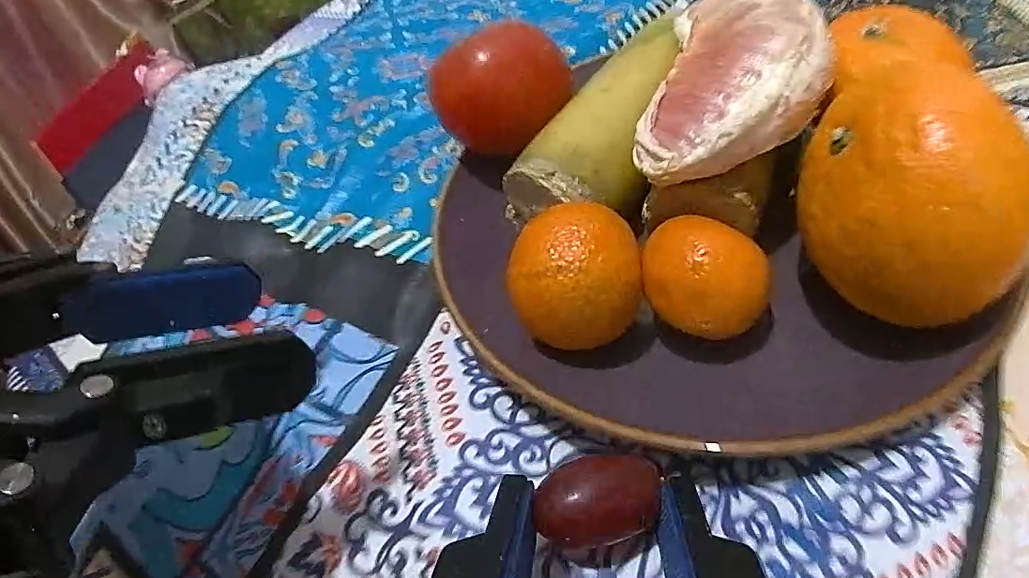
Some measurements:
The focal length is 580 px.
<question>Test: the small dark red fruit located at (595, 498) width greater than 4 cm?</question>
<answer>no</answer>
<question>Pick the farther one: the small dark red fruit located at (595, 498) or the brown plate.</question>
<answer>the brown plate</answer>
